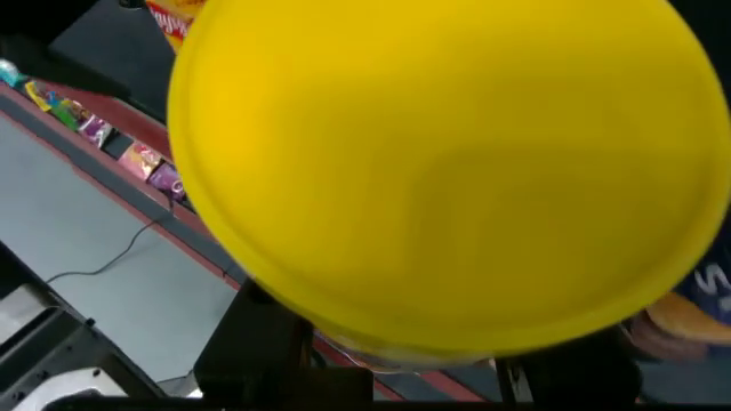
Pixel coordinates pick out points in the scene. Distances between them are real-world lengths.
Based on this photo, what's the distance between the point at (63, 375) and the point at (223, 272)?

0.812 metres.

Given the point at (144, 202) and the point at (47, 102), return the one closer to the camera.

The point at (47, 102).

What's nearer the camera in this picture, the point at (199, 313) or the point at (63, 375)?

The point at (63, 375).

The point at (223, 272) is how far from the camera?

1.219 metres.

Does the point at (122, 51) appear deeper in the image than the point at (54, 384)? Answer yes or no.

Yes.

